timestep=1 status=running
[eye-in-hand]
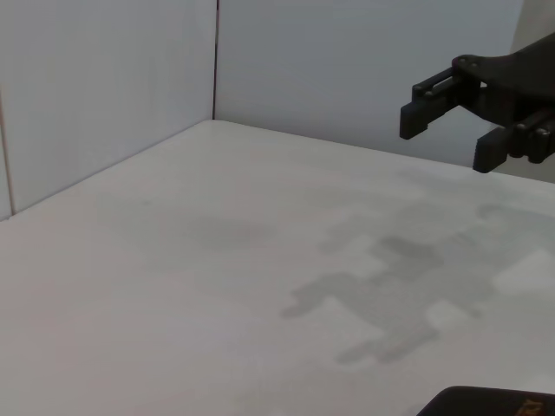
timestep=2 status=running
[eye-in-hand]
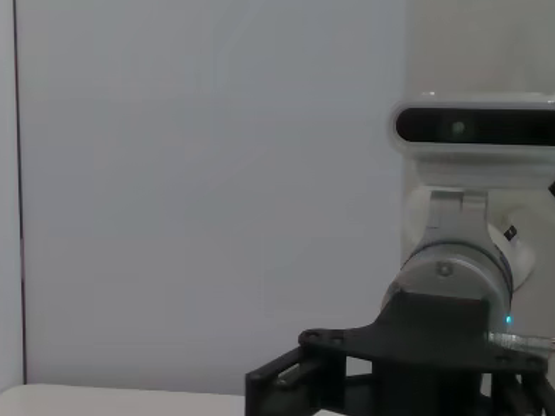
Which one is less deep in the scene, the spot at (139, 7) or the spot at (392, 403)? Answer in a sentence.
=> Checking the spot at (139, 7) against the spot at (392, 403), the one with less depth is the spot at (392, 403).
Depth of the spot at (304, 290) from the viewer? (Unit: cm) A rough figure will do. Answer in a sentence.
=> Seen from the camera, the spot at (304, 290) lies at a depth of 84 centimeters.
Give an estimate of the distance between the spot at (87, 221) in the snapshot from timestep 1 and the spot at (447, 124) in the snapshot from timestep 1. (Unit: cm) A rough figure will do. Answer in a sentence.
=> Measured in 3D, the distance from the spot at (87, 221) in the snapshot from timestep 1 to the spot at (447, 124) in the snapshot from timestep 1 is 47 centimeters.
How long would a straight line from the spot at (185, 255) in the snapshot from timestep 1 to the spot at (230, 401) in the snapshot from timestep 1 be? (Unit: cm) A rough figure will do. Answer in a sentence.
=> Measured point to point, the spot at (185, 255) in the snapshot from timestep 1 and the spot at (230, 401) in the snapshot from timestep 1 are 15 centimeters apart.
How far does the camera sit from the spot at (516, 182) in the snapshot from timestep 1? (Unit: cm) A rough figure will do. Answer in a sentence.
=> By my estimate, the spot at (516, 182) in the snapshot from timestep 1 is 65 centimeters from the camera.
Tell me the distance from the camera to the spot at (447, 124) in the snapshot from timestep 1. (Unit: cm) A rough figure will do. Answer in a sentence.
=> Seen from the camera, the spot at (447, 124) in the snapshot from timestep 1 lies at a depth of 69 centimeters.
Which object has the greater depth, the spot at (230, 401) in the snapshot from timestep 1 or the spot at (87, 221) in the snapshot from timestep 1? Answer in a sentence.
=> For the spot at (230, 401) in the snapshot from timestep 1 versus the spot at (87, 221) in the snapshot from timestep 1, the deeper object is the spot at (87, 221) in the snapshot from timestep 1.
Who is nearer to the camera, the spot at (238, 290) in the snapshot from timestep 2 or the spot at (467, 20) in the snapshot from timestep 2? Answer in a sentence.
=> Between the spot at (238, 290) in the snapshot from timestep 2 and the spot at (467, 20) in the snapshot from timestep 2, the lens is nearest to the spot at (238, 290) in the snapshot from timestep 2.
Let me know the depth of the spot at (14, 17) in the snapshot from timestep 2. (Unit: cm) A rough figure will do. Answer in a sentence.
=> The spot at (14, 17) in the snapshot from timestep 2 is at a depth of 84 centimeters.
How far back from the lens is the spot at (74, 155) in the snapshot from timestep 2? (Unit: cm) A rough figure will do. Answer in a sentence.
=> The spot at (74, 155) in the snapshot from timestep 2 lies at roughly 85 centimeters from the camera.
